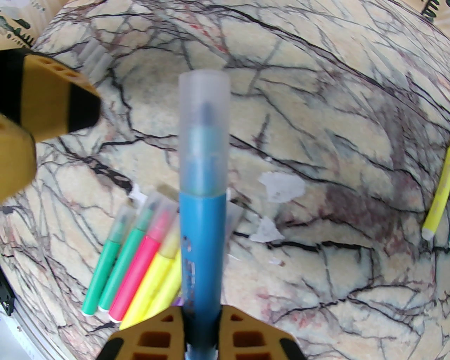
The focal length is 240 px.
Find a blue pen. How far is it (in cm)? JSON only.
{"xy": [204, 136], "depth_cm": 6.3}
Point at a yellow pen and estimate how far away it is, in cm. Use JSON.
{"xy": [160, 267], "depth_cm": 17.7}
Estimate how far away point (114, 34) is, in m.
0.262
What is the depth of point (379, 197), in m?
0.149
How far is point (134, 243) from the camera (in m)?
0.188
